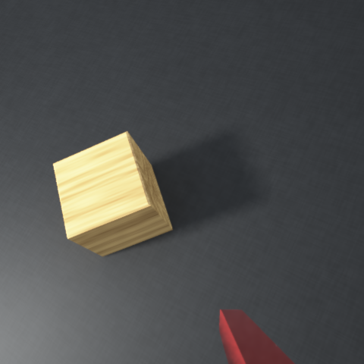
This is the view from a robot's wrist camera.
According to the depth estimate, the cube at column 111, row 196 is 213 mm from the camera.
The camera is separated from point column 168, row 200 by 261 mm.
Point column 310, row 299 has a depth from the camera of 219 mm.
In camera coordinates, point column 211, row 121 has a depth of 277 mm.
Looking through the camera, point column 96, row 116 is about 302 mm away.
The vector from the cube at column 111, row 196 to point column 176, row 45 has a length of 158 mm.
